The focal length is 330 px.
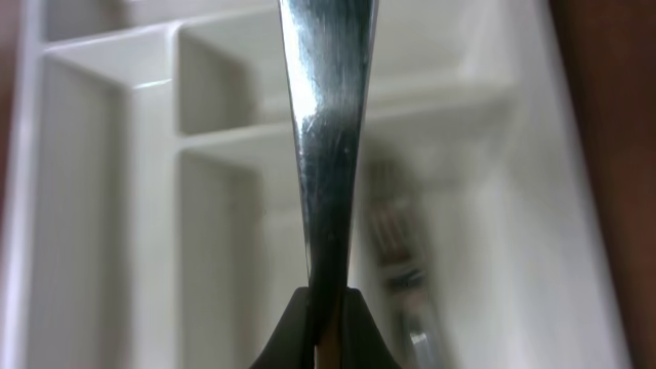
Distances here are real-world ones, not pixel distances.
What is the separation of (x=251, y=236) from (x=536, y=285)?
17.5 centimetres

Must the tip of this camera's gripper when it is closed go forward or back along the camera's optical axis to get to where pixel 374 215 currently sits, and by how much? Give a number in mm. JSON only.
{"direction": "forward", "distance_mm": 128}

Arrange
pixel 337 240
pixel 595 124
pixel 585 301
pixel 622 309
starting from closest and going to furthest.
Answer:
pixel 337 240, pixel 585 301, pixel 622 309, pixel 595 124

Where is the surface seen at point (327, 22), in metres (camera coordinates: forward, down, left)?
(0.064, -0.031, 0.000)

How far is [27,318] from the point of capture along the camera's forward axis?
19.8 centimetres

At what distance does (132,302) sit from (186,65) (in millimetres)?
173

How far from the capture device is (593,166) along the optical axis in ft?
0.701

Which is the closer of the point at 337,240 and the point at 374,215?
the point at 337,240

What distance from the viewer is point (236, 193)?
0.240 m

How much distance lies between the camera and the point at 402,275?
21.6 centimetres

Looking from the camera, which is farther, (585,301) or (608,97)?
(608,97)

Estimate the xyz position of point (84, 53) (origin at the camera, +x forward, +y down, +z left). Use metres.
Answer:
(0.238, -0.094, 0.174)

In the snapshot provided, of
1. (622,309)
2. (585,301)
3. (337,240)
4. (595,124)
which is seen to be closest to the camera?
(337,240)

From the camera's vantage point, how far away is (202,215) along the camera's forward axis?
0.725 ft

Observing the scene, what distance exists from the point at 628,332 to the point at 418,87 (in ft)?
0.654

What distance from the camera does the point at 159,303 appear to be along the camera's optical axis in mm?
238

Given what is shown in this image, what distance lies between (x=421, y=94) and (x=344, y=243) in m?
0.196

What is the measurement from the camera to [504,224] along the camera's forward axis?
20.3cm

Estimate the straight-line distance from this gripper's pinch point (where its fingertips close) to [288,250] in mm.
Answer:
142

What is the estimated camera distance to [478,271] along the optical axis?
0.702ft

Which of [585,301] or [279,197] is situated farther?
[279,197]

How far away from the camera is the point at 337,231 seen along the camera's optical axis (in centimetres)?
7.5

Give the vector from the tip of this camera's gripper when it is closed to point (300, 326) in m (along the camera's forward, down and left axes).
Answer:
(-0.024, -0.004, 0.005)

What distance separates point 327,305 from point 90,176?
0.815 feet

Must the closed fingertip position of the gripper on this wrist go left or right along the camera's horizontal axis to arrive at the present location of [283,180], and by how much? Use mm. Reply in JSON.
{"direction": "left", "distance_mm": 29}

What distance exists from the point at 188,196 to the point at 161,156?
6.7 cm

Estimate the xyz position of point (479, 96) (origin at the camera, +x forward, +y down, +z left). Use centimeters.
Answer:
(19.4, -5.1, -9.0)
